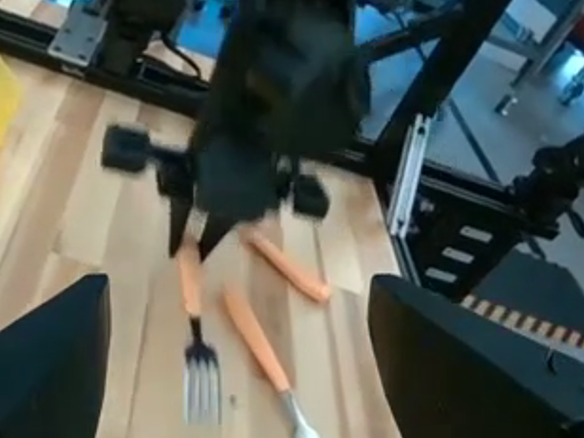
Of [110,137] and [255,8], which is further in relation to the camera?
[110,137]

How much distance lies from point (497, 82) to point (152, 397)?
14.665ft

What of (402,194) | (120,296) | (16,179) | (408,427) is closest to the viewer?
(408,427)

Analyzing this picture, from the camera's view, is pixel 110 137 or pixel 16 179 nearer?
pixel 110 137

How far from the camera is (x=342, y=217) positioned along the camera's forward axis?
0.737 m

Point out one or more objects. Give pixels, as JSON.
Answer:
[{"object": "orange-handled fork", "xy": [192, 304]}]

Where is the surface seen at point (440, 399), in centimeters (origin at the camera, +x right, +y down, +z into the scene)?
(1.9, 2.4, 8.8)

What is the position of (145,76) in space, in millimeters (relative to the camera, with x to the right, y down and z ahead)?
(-186, -180, 753)

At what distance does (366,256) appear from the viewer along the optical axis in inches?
27.49

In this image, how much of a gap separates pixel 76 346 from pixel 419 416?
5.0cm

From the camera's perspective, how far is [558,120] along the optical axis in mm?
4454

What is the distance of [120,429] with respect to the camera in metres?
0.406

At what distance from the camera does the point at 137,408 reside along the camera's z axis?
424mm

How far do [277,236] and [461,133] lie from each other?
3.133m

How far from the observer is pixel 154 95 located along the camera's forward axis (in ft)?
2.402

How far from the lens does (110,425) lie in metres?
0.405

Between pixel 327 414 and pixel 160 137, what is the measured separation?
359 mm

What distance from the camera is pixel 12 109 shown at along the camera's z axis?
523mm
